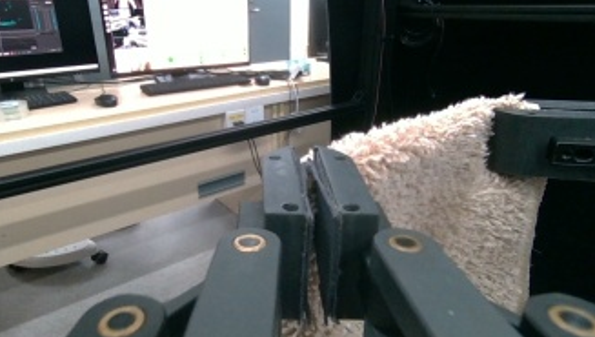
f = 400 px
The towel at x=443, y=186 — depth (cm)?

16 centimeters

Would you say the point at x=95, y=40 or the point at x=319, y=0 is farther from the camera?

the point at x=319, y=0

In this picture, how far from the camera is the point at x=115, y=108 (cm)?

124 centimeters

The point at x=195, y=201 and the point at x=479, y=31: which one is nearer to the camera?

the point at x=479, y=31

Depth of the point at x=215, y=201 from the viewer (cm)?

219 centimeters

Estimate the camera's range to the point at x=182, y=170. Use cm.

143 centimeters

